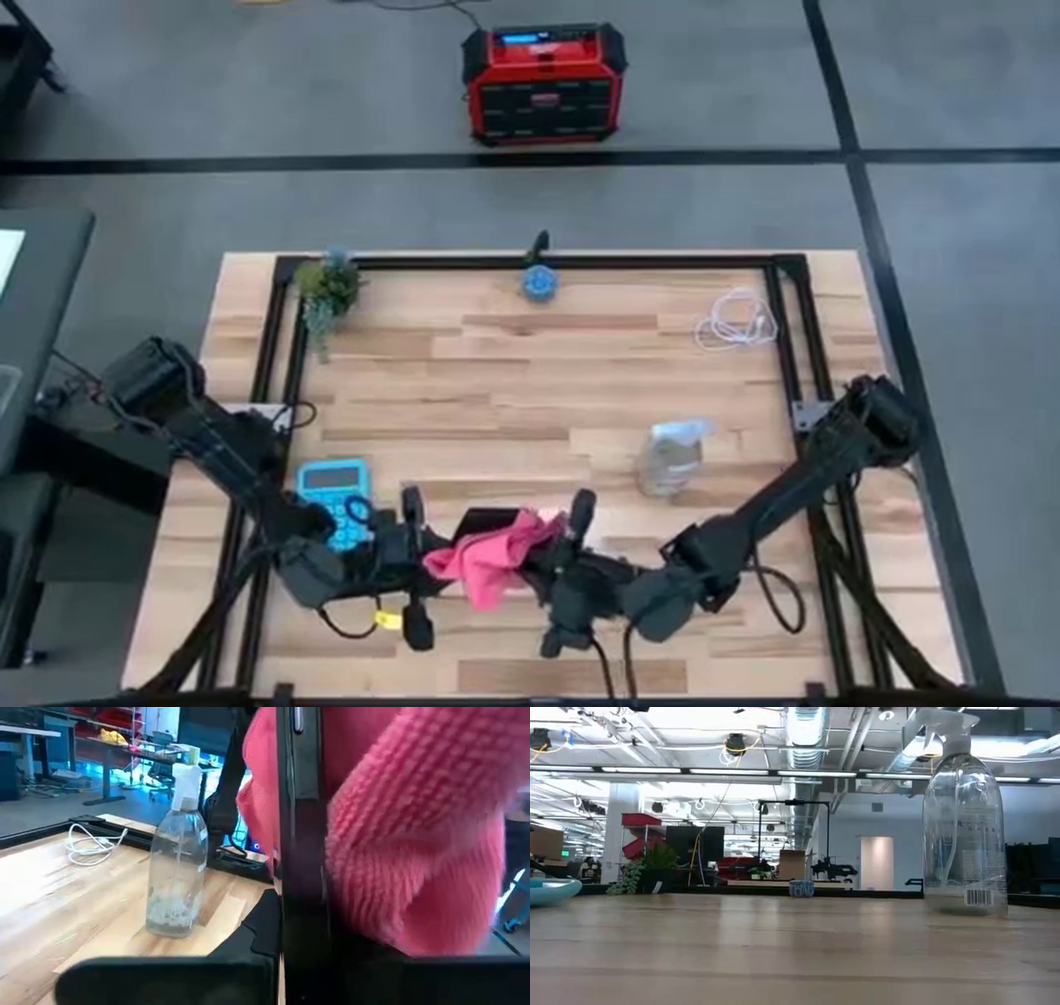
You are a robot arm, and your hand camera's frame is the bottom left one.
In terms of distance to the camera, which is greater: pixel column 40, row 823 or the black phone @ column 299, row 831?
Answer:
pixel column 40, row 823
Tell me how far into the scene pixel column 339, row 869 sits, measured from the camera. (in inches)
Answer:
2.7
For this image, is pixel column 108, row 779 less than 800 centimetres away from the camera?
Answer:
Yes.
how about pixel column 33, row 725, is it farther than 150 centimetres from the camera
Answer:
Yes.
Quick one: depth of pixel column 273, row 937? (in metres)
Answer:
0.067
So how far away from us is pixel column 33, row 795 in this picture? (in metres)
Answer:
3.389
